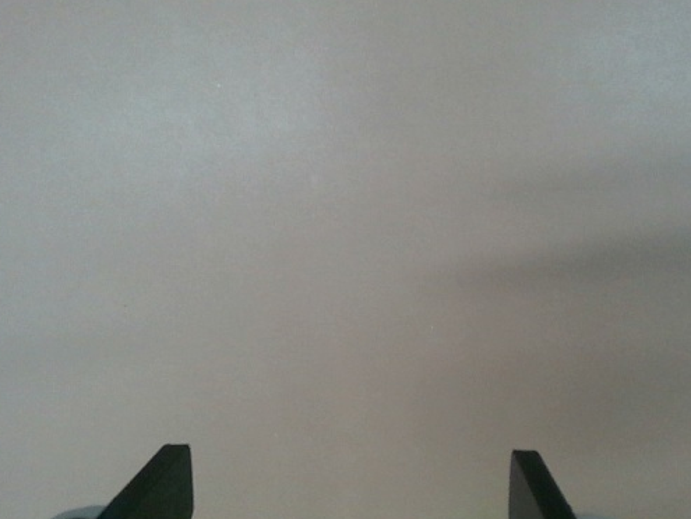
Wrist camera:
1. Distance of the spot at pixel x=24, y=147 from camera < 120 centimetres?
yes
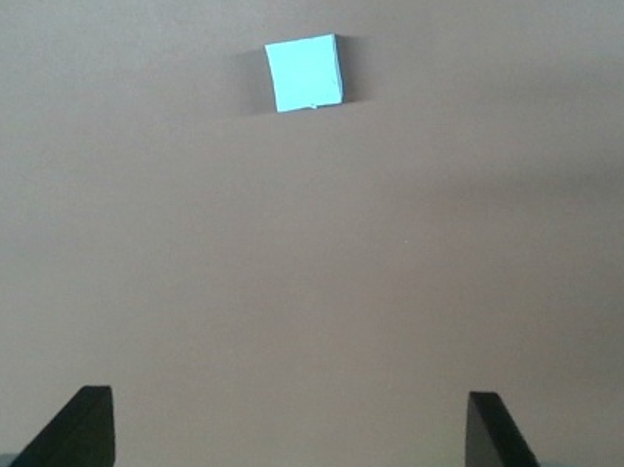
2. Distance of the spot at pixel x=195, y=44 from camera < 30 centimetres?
no
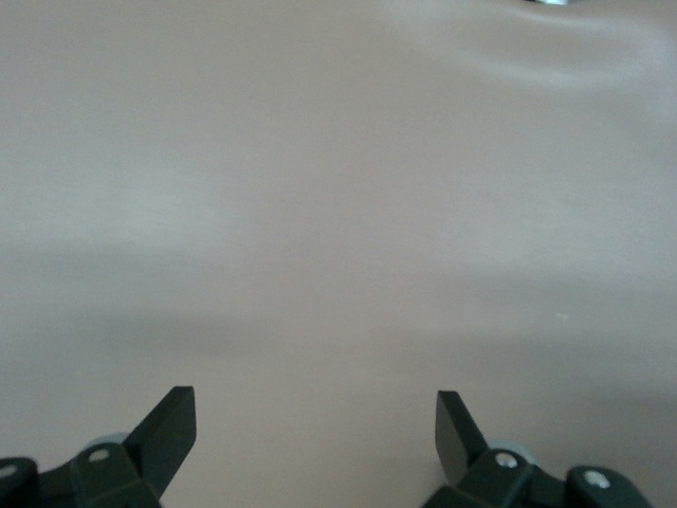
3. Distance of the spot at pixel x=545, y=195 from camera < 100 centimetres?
yes
